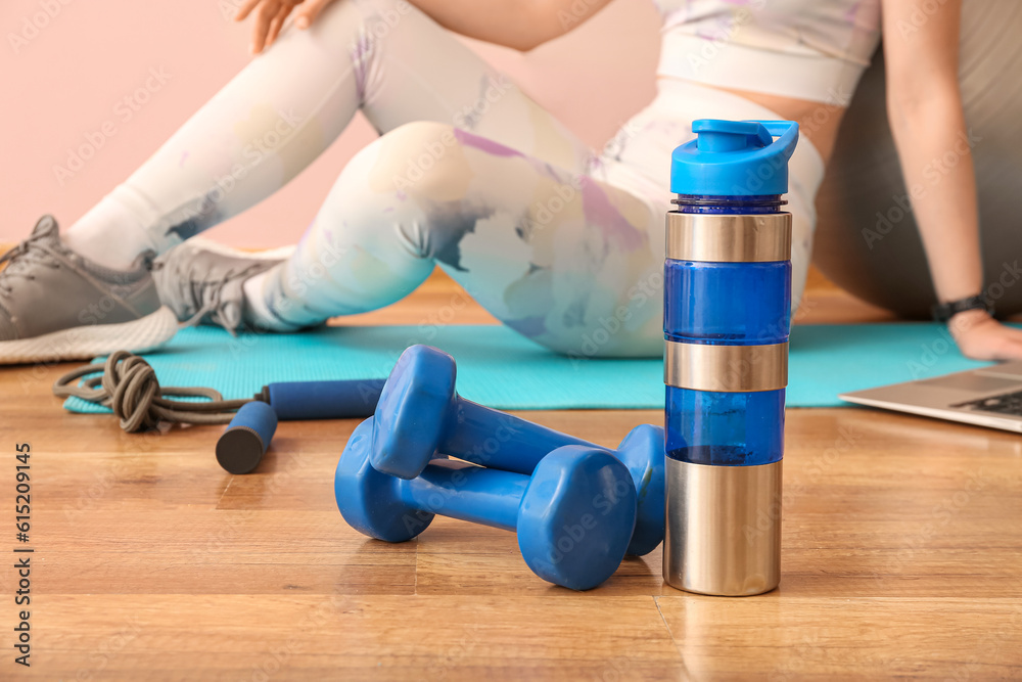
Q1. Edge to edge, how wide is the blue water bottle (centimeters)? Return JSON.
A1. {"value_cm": 6.1}

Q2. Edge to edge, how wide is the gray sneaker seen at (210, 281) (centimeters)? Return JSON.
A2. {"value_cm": 9.2}

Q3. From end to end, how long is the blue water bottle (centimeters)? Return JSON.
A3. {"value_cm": 24.2}

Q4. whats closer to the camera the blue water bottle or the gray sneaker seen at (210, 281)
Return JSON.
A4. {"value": "blue water bottle"}

